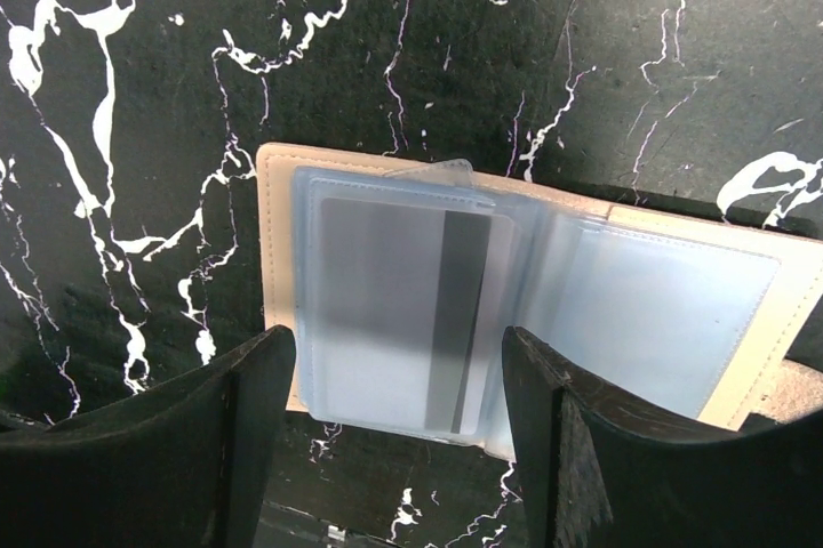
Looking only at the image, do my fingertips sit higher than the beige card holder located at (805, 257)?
no

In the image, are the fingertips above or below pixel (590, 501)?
above

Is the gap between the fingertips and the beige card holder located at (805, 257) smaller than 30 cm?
yes

